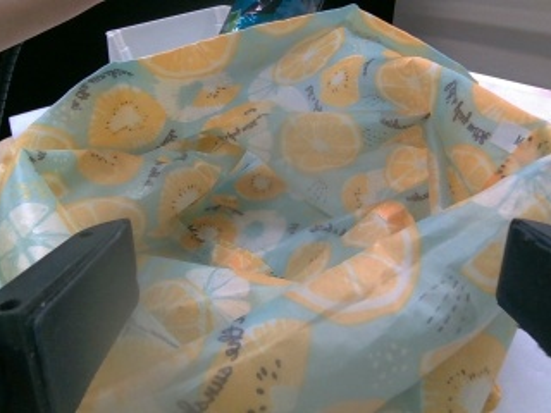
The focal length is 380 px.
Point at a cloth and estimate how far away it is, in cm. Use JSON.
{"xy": [319, 172], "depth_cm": 25.1}
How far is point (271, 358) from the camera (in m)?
0.118
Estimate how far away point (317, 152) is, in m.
0.247
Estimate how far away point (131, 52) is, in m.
0.547
